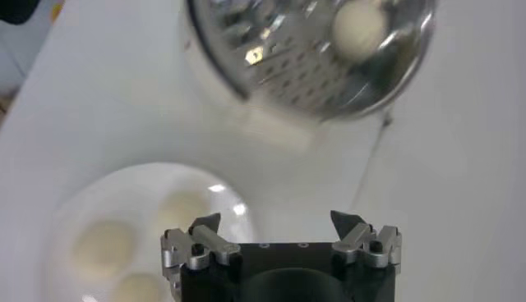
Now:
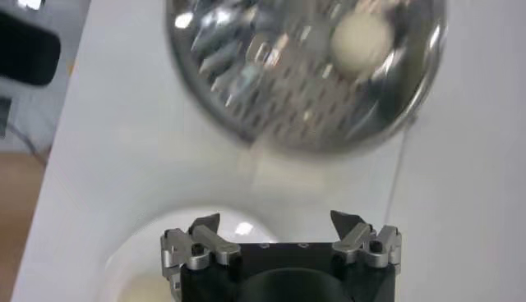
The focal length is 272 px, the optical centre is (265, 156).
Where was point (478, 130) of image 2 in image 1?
[440, 145]
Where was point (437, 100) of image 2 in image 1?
[411, 110]
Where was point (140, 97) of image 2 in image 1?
[135, 42]
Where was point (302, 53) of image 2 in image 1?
[305, 26]
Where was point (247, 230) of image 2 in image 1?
[220, 194]
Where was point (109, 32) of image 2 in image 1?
out of view
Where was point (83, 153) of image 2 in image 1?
[65, 84]
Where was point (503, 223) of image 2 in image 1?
[447, 232]
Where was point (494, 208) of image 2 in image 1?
[442, 218]
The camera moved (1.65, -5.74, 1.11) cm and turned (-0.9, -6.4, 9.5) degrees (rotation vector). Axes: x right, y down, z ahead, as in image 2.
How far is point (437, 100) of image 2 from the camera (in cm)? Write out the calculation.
In image 1: (411, 110)
Lens distortion: small
Without the rotation = (411, 110) rotated by (0.9, 6.4, -9.5) degrees = (442, 74)
Parallax in y = 74 - 100 = -26 px
Pixels from centre = 74 - 156 = -82 px
Depth = (focal length * move down - pixels from centre * move ahead) / parallax = (272 * (-5.74) - (-82) * 1.11) / (-26) = (-1561.28 - (-91.02)) / (-26) = -1470.26 / (-26) = 56.5 cm
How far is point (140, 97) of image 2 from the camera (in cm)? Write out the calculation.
In image 1: (135, 42)
Lens distortion: small
Without the rotation = (135, 42) rotated by (0.9, 6.4, -9.5) degrees = (154, 62)
Parallax in y = 62 - 97 = -35 px
Pixels from centre = 62 - 156 = -94 px
Depth = (focal length * move down - pixels from centre * move ahead) / parallax = (272 * (-5.74) - (-94) * 1.11) / (-35) = (-1561.28 - (-104.34)) / (-35) = -1456.94 / (-35) = 41.6 cm
